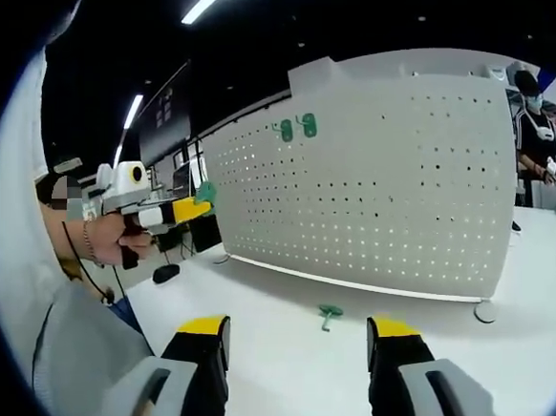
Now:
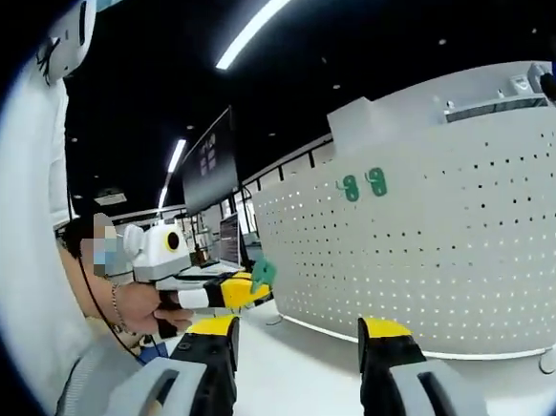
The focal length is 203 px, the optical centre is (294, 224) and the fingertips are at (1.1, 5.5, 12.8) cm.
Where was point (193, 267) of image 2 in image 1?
[152, 196]
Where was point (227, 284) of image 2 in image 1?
[178, 203]
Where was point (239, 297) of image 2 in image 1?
[186, 211]
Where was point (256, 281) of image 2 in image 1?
[199, 199]
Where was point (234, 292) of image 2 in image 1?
[183, 208]
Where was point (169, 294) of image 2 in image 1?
[132, 217]
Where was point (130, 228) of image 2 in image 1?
[101, 167]
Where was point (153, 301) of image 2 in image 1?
[118, 228]
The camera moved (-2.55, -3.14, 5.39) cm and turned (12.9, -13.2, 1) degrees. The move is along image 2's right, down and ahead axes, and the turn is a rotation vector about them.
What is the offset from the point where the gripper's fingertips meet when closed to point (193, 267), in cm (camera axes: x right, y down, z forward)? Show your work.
Same point in image 1: (152, 196)
Lens distortion: too large to triangulate
Depth by eye ≈ 26.3 cm
Right of the camera ≈ -14.8 cm
Down from the camera ≈ 6.3 cm
Offset = (right, down, depth) − fingertips = (-14.8, 6.3, 26.3) − (1.1, 5.5, 12.8) = (-15.9, 0.8, 13.5) cm
Is that point where the fingertips would close? no
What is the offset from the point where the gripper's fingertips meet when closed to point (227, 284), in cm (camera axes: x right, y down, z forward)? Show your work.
Same point in image 1: (178, 203)
Lens distortion: too large to triangulate
Depth by eye ≈ 18.9 cm
Right of the camera ≈ -6.7 cm
Down from the camera ≈ 6.1 cm
Offset = (right, down, depth) − fingertips = (-6.7, 6.1, 18.9) − (1.1, 5.5, 12.8) = (-7.8, 0.6, 6.1) cm
Is that point where the fingertips would close? no
